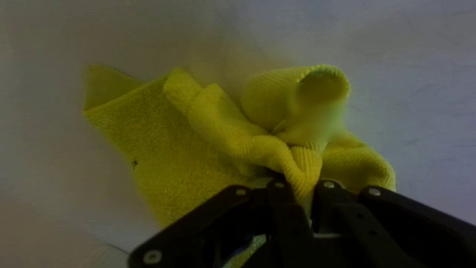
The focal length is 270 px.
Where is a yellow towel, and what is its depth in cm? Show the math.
Location: (199, 144)
Edge pixels: (116, 146), (367, 146)
Span in pixels = 367 - 116 = 251 px
Real span ~ 18.1 cm
Depth = focal length * real span / span in pixels = 270 * 18.1 / 251 = 19.5 cm
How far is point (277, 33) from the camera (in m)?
0.174
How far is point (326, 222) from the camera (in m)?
0.114
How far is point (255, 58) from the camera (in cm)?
18.4
